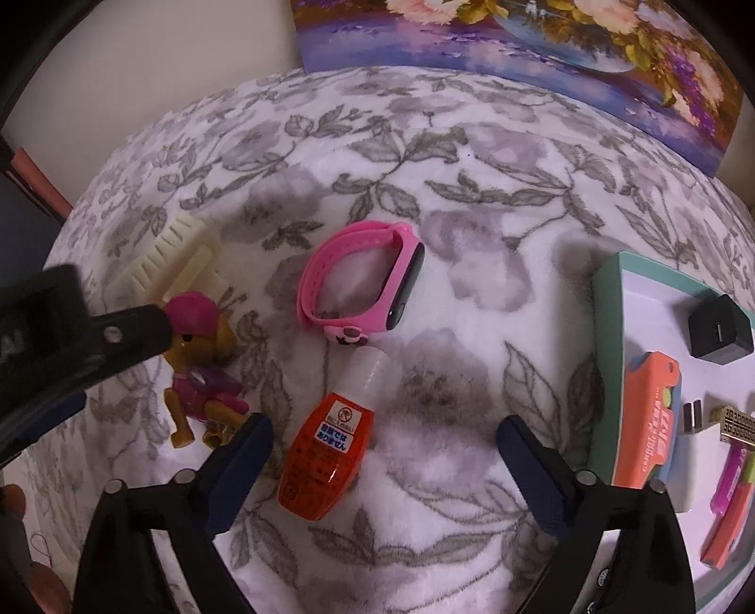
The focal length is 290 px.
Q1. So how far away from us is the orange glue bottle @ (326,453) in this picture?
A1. roughly 10.0 cm

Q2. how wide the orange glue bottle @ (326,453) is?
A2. roughly 2.5 cm

